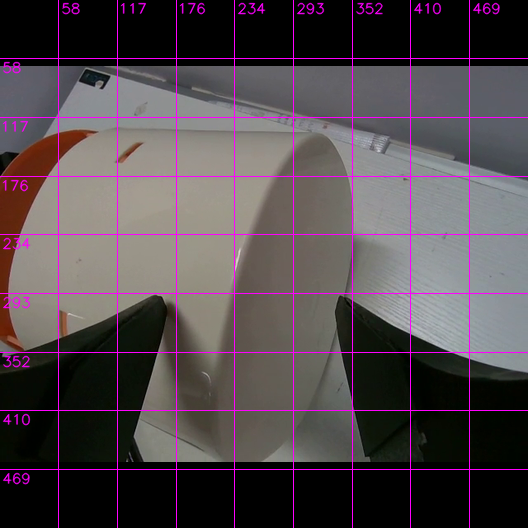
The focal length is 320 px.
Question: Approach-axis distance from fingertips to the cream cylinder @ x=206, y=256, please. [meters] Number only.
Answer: 0.015

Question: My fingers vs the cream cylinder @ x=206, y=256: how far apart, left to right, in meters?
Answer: 0.020 to the left

